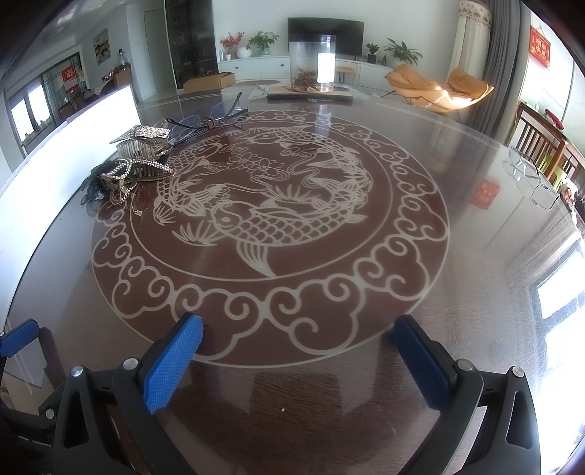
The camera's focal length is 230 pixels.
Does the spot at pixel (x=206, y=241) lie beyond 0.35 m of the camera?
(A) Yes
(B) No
(B) No

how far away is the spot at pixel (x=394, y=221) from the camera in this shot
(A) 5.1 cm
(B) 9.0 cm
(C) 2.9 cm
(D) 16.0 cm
(D) 16.0 cm

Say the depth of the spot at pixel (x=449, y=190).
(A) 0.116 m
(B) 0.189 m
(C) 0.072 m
(B) 0.189 m

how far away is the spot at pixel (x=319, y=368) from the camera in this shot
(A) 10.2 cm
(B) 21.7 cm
(A) 10.2 cm

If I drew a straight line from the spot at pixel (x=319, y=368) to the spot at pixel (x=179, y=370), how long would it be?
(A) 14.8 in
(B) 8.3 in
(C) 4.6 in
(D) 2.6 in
(D) 2.6 in

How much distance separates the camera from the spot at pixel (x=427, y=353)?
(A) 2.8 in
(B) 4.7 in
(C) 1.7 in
(A) 2.8 in

